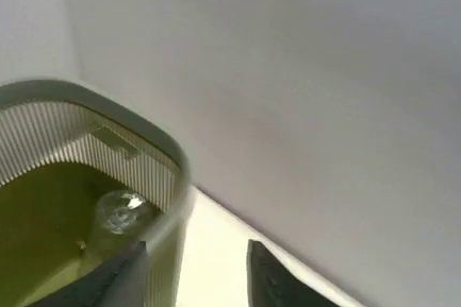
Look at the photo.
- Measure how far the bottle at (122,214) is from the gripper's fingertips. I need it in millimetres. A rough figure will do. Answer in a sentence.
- The gap is 299 millimetres.
